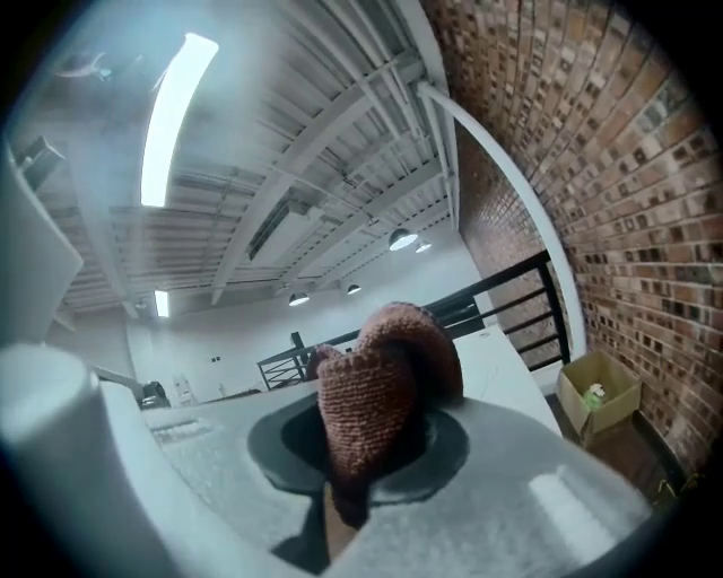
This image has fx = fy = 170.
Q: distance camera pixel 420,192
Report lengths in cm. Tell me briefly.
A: Pixel 420,192 has a depth from the camera of 335.0 cm.
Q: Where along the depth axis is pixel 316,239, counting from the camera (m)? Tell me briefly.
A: Relative to the camera, pixel 316,239 sits at a depth of 3.686 m.
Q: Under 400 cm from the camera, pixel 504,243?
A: yes
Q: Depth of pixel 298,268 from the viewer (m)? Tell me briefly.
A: From where the picture was taken, pixel 298,268 is about 4.275 m away.
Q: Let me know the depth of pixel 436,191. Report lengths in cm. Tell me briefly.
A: The range from the camera to pixel 436,191 is 349.8 cm.
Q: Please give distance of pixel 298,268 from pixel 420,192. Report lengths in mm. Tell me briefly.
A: In the real scene, pixel 298,268 and pixel 420,192 are separated by 3464 mm, point to point.
